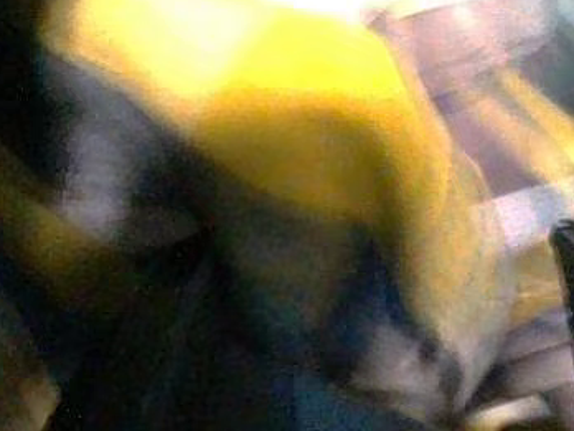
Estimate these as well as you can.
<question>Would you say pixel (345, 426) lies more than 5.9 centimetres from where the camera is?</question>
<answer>Yes.</answer>
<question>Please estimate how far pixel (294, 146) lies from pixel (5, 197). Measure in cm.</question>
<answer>4</answer>
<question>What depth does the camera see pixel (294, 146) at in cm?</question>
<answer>9</answer>
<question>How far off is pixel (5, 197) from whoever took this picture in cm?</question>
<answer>9</answer>
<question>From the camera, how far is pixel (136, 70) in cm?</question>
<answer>9</answer>
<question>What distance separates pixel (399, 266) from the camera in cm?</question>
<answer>10</answer>
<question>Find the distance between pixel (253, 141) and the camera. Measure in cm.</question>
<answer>9</answer>
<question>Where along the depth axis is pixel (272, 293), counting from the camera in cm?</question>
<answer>10</answer>
